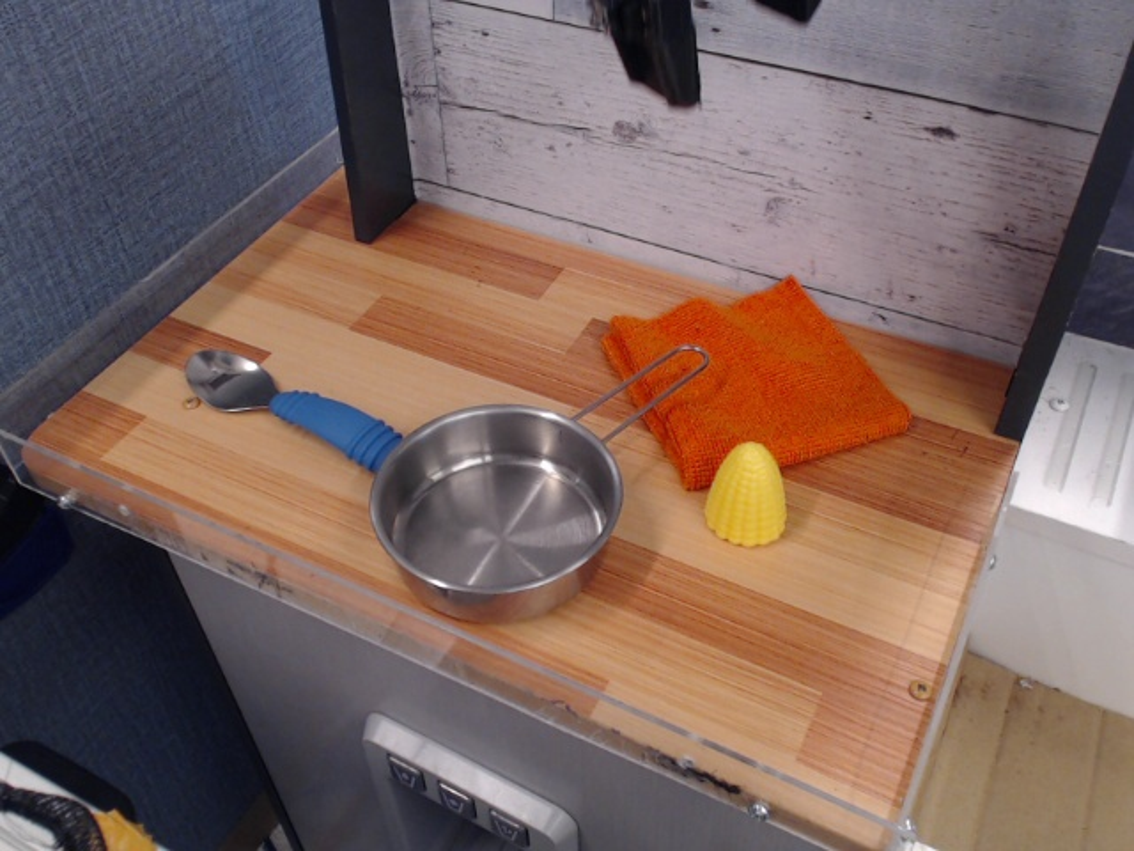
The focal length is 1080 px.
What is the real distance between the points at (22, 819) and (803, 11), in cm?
34.0
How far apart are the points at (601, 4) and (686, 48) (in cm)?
3.3
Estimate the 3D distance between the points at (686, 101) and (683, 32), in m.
0.027
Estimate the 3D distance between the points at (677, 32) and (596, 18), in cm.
2.6
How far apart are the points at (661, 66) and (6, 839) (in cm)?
28.2
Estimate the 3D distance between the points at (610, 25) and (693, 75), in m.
0.038
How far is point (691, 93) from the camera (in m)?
0.358
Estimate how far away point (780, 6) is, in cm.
38.2
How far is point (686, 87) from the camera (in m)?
0.354
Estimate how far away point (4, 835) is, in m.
0.256
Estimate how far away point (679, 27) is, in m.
0.334
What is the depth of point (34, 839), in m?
0.255
